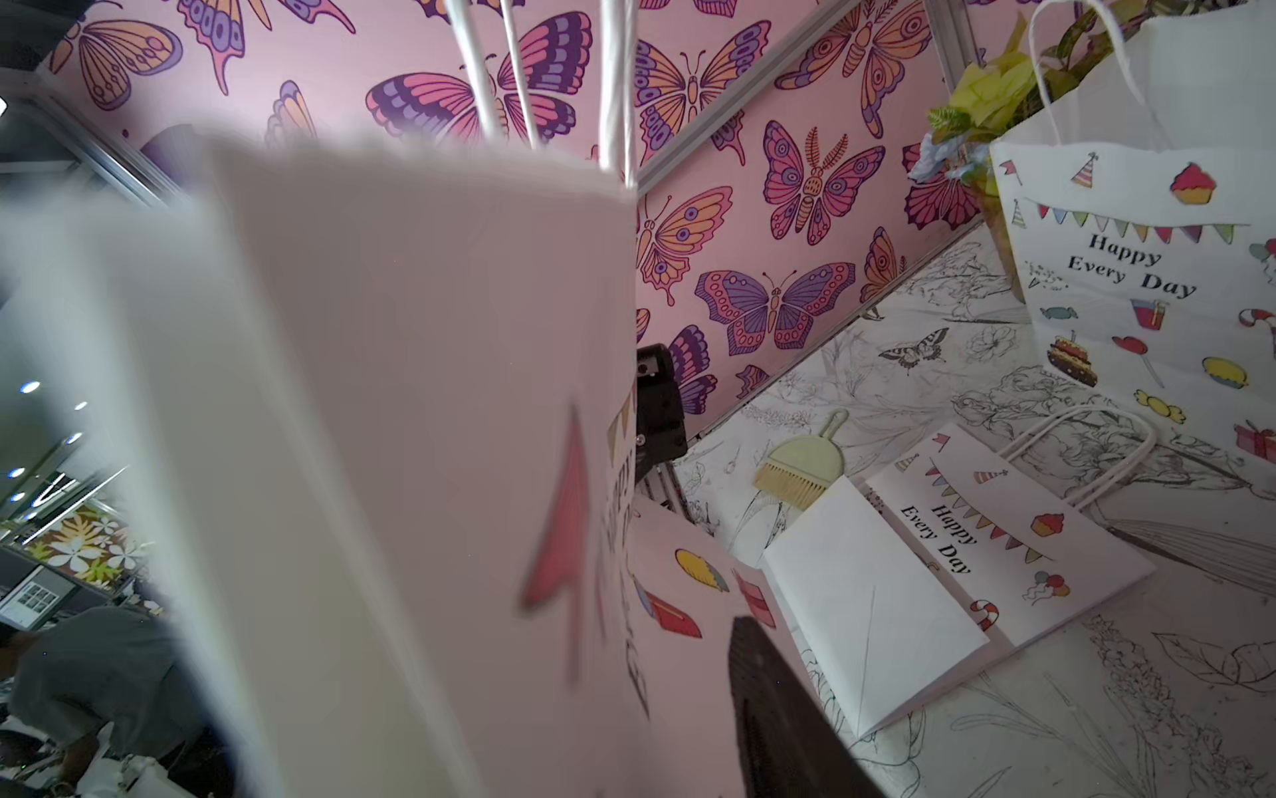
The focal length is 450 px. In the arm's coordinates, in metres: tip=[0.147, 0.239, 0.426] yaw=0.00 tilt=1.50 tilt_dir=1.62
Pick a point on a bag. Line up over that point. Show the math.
Bag: pixel (1136, 175)
Going straight down, the gripper lands: below the picture
Error right in the picture ≈ 0.300 m
Error up in the picture ≈ 0.272 m
Picture right, in the arm's axes = (cos(yaw), sin(yaw)) = (cos(0.00), sin(0.00)) = (1.000, 0.000)
Picture up, in the arm's axes = (-sin(yaw), cos(yaw)) = (0.000, 1.000)
Move = error right * picture right + error up * picture up = 0.300 * (1.000, 0.000) + 0.272 * (0.000, 1.000) = (0.300, 0.272) m
New position = tip + move = (0.147, 0.239) + (0.300, 0.272) = (0.447, 0.511) m
Length of the move = sqrt(0.300^2 + 0.272^2) = 0.405 m
Lined up before moving (within 0.02 m)? 0.405 >= 0.02, so no
